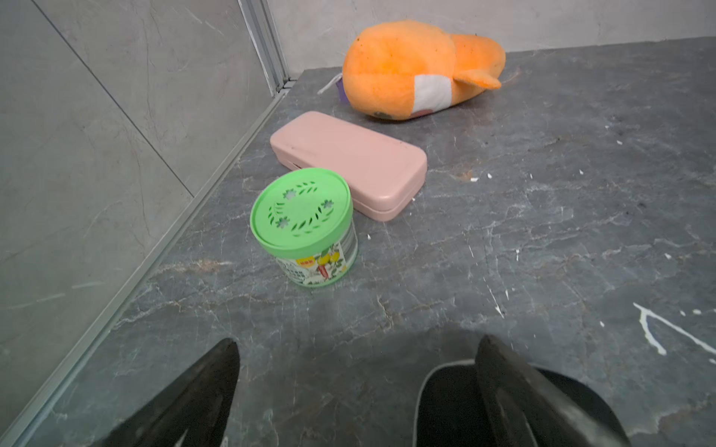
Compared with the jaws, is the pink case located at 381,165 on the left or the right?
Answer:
Right.
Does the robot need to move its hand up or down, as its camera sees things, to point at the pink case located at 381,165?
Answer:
Up.
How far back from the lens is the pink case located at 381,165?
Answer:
~21.9 centimeters.
